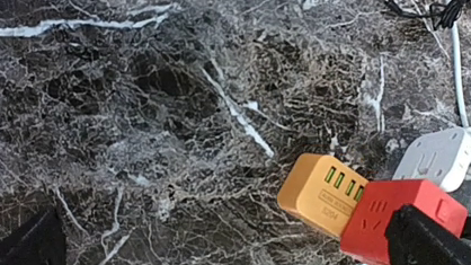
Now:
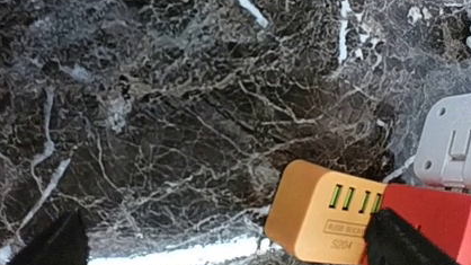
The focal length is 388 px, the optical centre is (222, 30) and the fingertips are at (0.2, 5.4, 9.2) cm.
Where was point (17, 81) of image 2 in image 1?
[98, 181]
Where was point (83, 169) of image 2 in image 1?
[137, 243]
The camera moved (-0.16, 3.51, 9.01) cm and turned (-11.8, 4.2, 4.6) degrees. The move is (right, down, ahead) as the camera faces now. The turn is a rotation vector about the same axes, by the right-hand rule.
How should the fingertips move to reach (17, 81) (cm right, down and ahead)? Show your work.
Match in image 1: (98, 181)
Lens distortion: too large to triangulate
Depth ≈ 15.7 cm
Right of the camera ≈ -9.2 cm
Down from the camera ≈ 2.3 cm
Offset = (right, down, depth) - fingertips = (-9.2, 2.3, 15.7) - (0.2, 5.4, 9.2) = (-9.4, -3.1, 6.5) cm
Would the fingertips close on that exact spot? no
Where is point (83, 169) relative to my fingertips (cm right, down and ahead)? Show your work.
Match in image 1: (137, 243)
Lens distortion: large, but it mostly cancels out here
With the camera's turn undone = (137, 243) rotated by (11.8, -4.2, -4.6) degrees = (129, 158)
Disparity in x = 129 - 83 = 46 px
Pixels from centre = 129 - 222 = -93 px
Depth = (focal length · move right - pixels from centre · move ahead) / disparity = (388 · (-0.16) - (-93) · 9.01) / 46 = (-62.08 - (-837.93)) / 46 = 775.85 / 46 = 16.9 cm
Right of the camera ≈ -6.6 cm
Down from the camera ≈ 6.6 cm
Offset = (right, down, depth) - fingertips = (-6.6, 6.6, 16.9) - (0.2, 5.4, 9.2) = (-6.8, 1.2, 7.7) cm
Would the fingertips close on that exact spot? no
